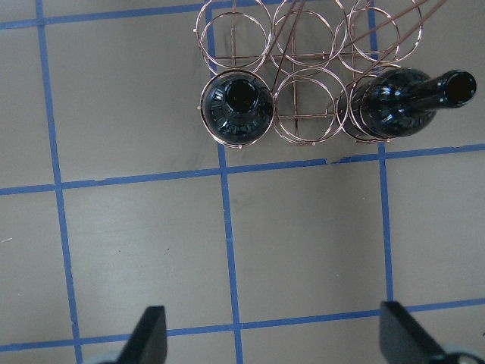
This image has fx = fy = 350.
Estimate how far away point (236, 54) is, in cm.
51.0
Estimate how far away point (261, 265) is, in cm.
53.1
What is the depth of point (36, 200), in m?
0.518
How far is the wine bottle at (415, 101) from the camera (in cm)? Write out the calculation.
Real size: about 6.3 cm
Edges: (398, 69), (427, 124)
Apparent size = sqrt((427 - 398)^2 + (124 - 69)^2) = 62 px
Depth = focal length * real size / apparent size = 350 * 6.3 / 62 = 35.6 cm
